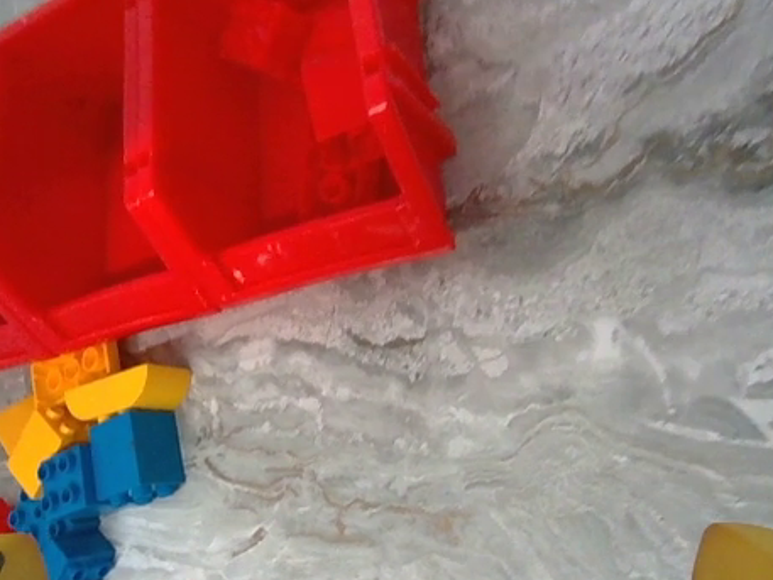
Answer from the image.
Operator: To pick up the blue brick @ [137, 442], how wide is it across? No need to be exact. Say it as you would aloud.
Robot: Forty-two millimetres
Operator: Calculate the distance from the curved yellow brick @ [149, 386] to the blue brick @ [137, 442]. No need to be exact. Say it as you would aloud.
Robot: Twenty-eight millimetres
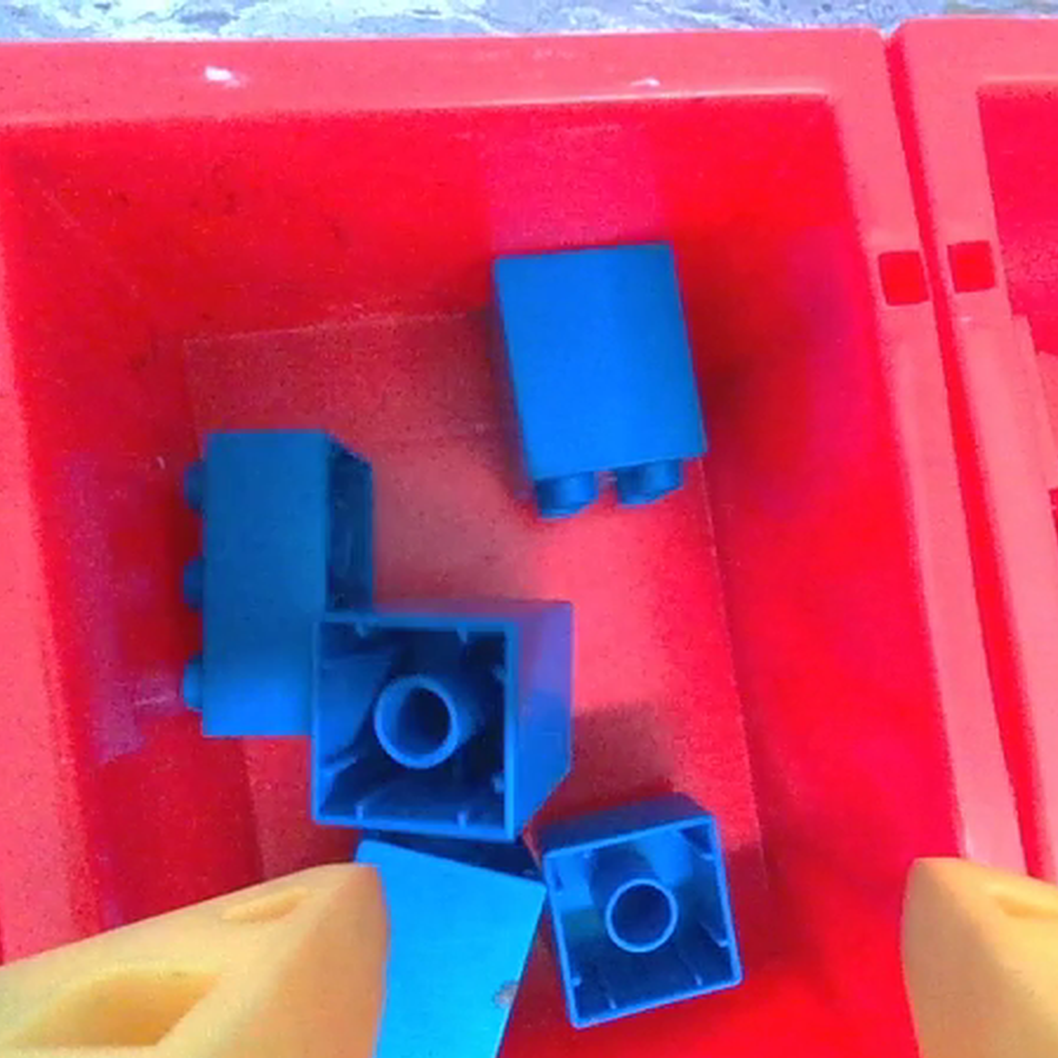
Operator: Calculate the distance from the blue brick @ [594, 319] to the red plastic tray @ [227, 234]. No need to be exact. Say it as you would aloud.
Robot: Fifty-eight millimetres
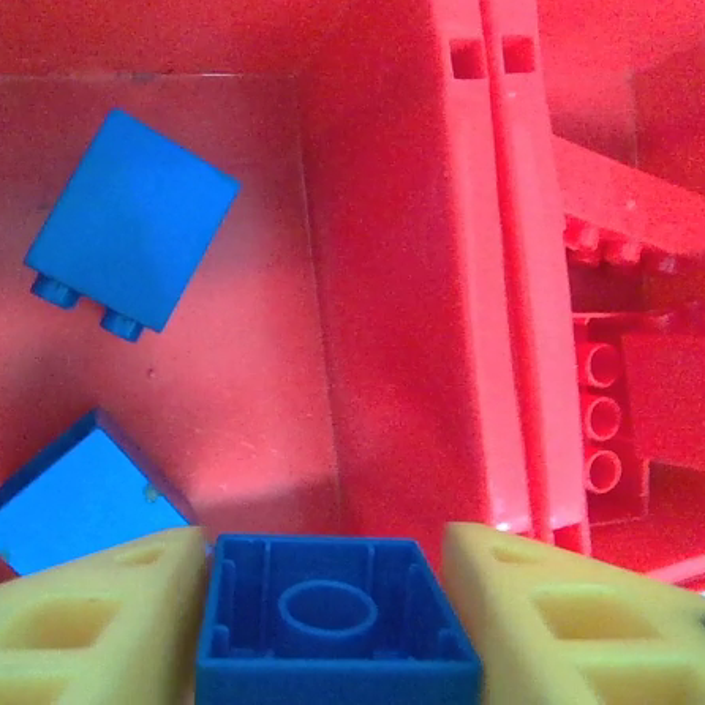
Operator: Calculate the distance from the blue lego @ [122, 242] to the smaller blue brick @ [90, 495]. No need to be exact. Say it as you would aloud.
Robot: Fifty-four millimetres
